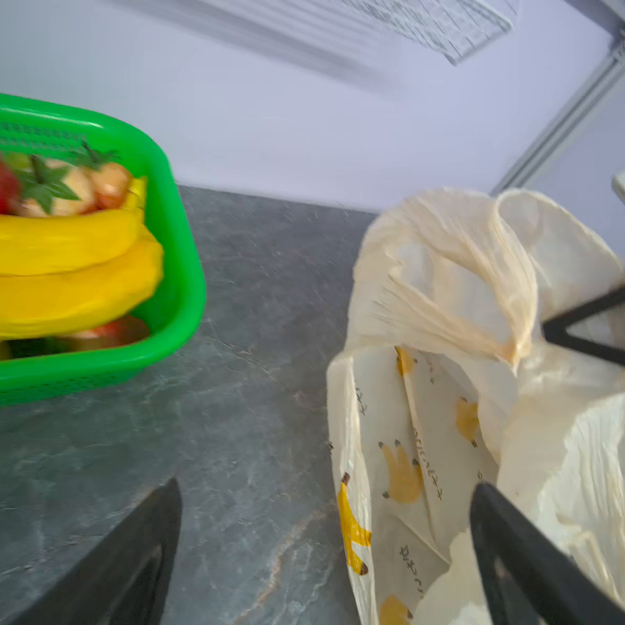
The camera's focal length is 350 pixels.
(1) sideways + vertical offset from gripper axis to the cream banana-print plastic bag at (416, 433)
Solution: 11.2 centimeters right, 19.7 centimeters down
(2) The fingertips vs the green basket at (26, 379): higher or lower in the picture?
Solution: lower
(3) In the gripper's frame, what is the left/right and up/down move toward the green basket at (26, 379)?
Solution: 15.8 centimeters left, 3.3 centimeters down
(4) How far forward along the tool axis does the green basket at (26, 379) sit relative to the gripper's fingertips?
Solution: about 9.8 centimeters
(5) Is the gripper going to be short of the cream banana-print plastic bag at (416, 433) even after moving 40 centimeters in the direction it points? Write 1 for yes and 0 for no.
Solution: 0
